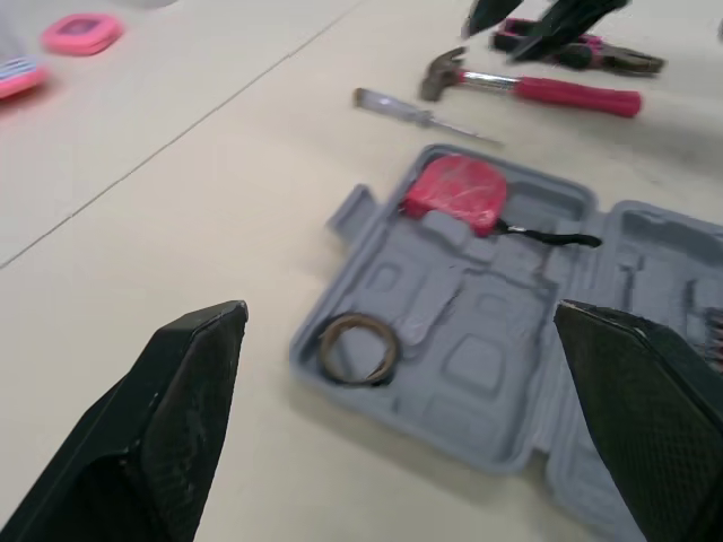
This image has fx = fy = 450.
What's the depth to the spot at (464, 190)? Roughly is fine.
0.28 meters, roughly.
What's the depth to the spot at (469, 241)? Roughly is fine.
0.27 meters, roughly.
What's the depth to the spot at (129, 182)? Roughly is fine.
0.33 meters, roughly.
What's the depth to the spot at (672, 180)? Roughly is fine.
0.32 meters, roughly.
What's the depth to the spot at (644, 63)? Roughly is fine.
0.40 meters, roughly.
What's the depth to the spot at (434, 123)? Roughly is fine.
0.36 meters, roughly.
